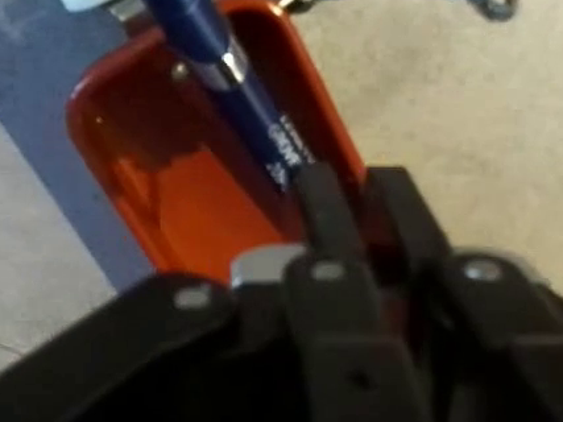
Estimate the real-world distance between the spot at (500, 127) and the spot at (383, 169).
Roughly 0.100 meters.
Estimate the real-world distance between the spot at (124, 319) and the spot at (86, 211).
Roughly 0.130 meters.
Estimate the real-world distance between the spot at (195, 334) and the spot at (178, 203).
Roughly 0.100 meters.
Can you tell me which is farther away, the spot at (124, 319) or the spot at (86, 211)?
The spot at (86, 211).
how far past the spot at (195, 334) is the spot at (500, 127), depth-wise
Roughly 0.143 meters.
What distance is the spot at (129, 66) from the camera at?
Roughly 0.189 meters.
